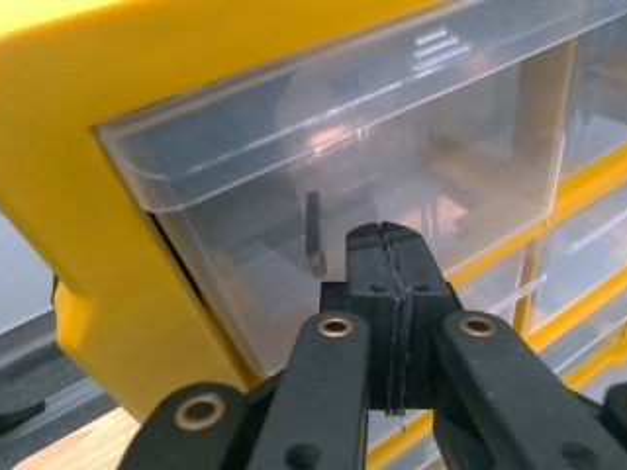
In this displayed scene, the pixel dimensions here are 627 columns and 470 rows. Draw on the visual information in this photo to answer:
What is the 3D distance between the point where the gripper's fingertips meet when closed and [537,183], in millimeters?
71

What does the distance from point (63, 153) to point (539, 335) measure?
225mm

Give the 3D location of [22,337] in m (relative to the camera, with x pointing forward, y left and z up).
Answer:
(1.287, 0.853, -0.303)

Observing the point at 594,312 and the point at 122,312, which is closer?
the point at 122,312

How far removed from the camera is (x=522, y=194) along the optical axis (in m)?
0.14

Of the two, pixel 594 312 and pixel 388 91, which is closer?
pixel 388 91

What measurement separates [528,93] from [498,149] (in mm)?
24

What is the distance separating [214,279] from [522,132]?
0.10 metres

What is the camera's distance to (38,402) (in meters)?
1.14

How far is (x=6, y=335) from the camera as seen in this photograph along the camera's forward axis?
4.176ft

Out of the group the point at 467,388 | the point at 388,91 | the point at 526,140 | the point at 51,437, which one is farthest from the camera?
the point at 51,437

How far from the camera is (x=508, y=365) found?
6.2 centimetres

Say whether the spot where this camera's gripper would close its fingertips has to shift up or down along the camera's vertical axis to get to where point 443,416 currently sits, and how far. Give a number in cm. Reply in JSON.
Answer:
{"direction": "down", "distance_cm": 2.6}

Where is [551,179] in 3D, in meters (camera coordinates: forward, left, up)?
(0.141, -0.081, 0.019)

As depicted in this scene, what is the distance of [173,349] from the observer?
9.0 cm

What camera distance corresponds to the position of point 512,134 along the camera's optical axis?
0.12 metres

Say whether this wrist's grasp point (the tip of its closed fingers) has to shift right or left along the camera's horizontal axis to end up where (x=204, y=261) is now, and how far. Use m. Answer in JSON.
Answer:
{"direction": "left", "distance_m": 0.039}

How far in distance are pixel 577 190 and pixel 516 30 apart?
0.09m

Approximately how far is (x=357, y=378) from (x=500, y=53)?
0.08m

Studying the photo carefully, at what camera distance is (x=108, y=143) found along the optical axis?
0.215 ft

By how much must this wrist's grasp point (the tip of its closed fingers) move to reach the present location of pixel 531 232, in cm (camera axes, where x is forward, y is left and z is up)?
(3.6, -6.3, 0.9)

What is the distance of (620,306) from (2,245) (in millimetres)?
1340

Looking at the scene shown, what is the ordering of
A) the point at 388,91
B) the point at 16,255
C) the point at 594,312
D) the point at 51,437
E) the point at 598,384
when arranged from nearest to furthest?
1. the point at 388,91
2. the point at 594,312
3. the point at 598,384
4. the point at 51,437
5. the point at 16,255

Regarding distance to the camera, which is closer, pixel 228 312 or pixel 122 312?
pixel 122 312

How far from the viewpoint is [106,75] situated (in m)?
0.06

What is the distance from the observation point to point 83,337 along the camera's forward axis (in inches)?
3.14

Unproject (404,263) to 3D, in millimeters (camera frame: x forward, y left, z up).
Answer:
(91, -20, -6)
